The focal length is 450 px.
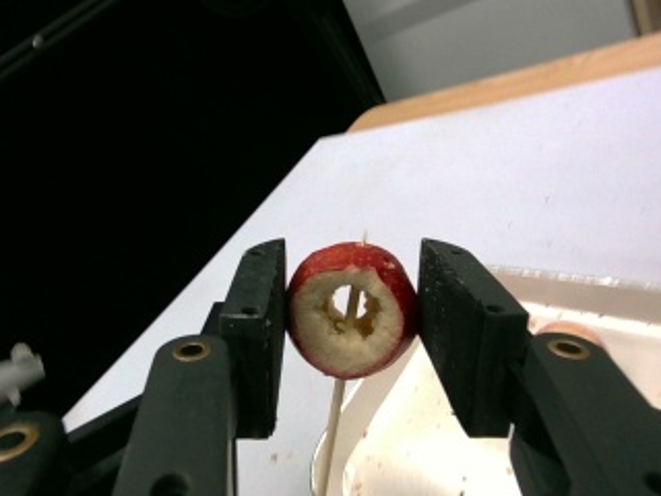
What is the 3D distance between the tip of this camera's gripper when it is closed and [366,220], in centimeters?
29.1

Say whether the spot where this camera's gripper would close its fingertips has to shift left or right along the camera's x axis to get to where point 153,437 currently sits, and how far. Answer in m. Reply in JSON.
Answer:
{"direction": "left", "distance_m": 0.025}

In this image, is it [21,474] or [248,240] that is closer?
[21,474]

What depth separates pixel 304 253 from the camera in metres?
0.419

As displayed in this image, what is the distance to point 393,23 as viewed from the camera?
1.581 m

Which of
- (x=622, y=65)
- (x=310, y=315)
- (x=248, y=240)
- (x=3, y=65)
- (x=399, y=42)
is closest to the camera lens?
(x=310, y=315)

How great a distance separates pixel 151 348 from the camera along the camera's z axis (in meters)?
0.456

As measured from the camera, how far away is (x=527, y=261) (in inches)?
10.39

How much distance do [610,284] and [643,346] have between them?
0.093ft

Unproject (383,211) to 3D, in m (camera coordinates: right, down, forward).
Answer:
(0.045, -0.031, 0.394)

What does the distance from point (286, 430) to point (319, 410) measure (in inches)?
0.98

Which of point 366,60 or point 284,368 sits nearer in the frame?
point 284,368

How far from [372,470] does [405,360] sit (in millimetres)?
61

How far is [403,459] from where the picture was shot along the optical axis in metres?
0.214

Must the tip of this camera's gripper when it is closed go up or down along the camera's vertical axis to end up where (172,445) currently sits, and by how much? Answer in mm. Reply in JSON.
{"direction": "down", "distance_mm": 16}

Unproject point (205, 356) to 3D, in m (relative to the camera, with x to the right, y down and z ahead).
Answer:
(-0.019, 0.016, 0.066)

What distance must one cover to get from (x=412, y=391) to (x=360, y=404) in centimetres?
2.8

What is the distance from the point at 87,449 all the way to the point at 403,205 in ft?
1.120

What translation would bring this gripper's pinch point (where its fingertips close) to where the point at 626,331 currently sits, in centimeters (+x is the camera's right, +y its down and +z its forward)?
(12.5, 3.0, 8.7)

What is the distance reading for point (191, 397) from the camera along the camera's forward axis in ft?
0.190

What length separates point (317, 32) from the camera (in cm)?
129.1

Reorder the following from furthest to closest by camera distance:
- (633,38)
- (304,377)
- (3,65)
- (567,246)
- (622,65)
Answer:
1. (633,38)
2. (3,65)
3. (622,65)
4. (304,377)
5. (567,246)

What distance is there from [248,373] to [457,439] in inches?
6.57

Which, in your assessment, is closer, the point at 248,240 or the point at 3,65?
the point at 248,240

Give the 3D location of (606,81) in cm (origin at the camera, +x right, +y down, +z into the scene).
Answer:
(21.0, -12.7, 34.7)

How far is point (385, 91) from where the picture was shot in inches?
69.82

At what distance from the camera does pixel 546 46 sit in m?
1.375
